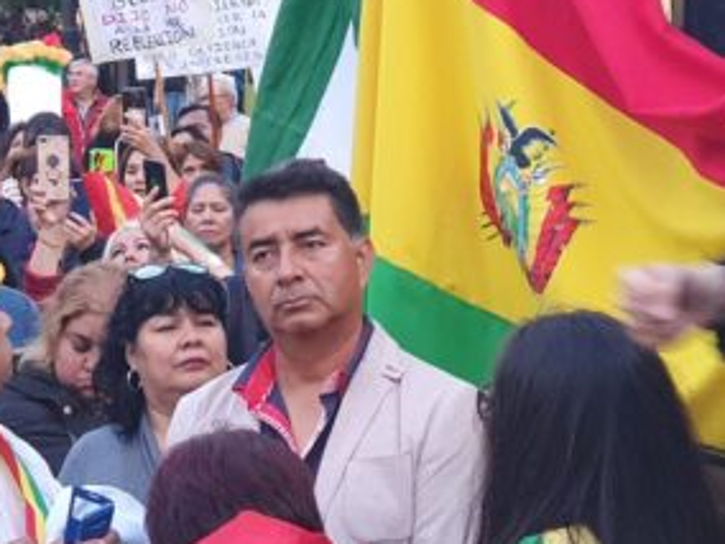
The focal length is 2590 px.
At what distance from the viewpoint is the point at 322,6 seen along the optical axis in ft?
21.2

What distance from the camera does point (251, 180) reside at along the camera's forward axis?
17.4 feet

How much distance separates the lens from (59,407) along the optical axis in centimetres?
650

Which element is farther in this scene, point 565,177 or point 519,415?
point 565,177

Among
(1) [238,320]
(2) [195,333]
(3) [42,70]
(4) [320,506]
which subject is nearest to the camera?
(4) [320,506]

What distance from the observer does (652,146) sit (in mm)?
4442

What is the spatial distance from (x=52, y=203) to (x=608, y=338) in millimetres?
6263

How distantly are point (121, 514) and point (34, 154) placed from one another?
577cm

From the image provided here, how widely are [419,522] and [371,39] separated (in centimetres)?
119

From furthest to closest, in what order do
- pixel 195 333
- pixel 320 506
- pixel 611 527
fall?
pixel 195 333 → pixel 320 506 → pixel 611 527

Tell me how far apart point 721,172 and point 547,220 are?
0.40 metres

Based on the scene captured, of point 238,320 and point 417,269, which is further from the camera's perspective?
point 238,320

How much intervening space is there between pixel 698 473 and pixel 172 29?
10631 mm

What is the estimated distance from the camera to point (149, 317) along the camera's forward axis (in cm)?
586

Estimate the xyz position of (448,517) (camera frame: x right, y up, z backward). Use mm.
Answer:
(147, -422, -4460)

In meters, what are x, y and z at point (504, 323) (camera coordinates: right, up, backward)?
(0.27, -0.10, -4.88)

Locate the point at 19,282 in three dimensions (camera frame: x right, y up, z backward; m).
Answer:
(-1.33, -0.04, -9.97)

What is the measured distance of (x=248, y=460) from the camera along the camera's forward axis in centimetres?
408

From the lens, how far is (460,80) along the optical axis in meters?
4.98

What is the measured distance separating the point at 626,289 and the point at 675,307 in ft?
0.22

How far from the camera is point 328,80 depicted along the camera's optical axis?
6.44 meters

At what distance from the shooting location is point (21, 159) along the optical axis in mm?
11213

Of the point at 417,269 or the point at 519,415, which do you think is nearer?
the point at 519,415
